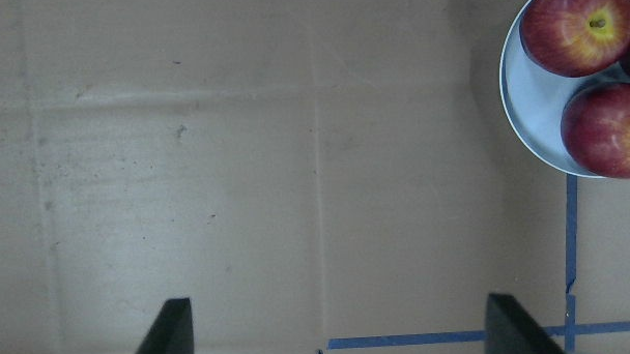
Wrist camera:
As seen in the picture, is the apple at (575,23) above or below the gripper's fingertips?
Above
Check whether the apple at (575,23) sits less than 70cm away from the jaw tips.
Yep
